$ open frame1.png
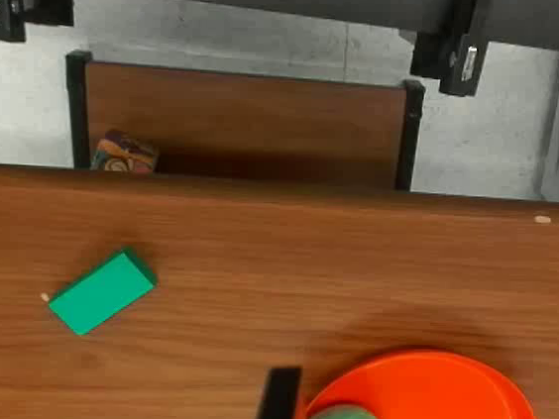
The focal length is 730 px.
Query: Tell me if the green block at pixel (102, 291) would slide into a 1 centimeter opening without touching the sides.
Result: no
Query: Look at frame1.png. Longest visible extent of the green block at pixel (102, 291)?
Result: It comes to about 6.6 centimeters.
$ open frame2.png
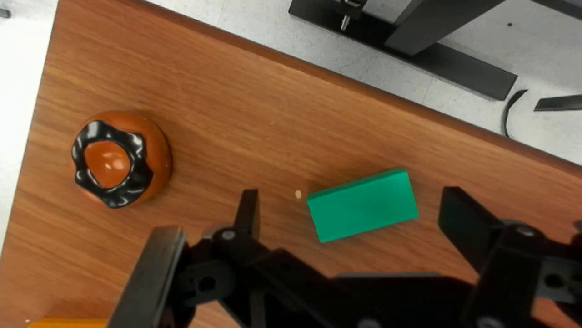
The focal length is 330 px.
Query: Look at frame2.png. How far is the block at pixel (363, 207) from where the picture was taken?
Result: The block at pixel (363, 207) sits about 19.4 centimeters away.
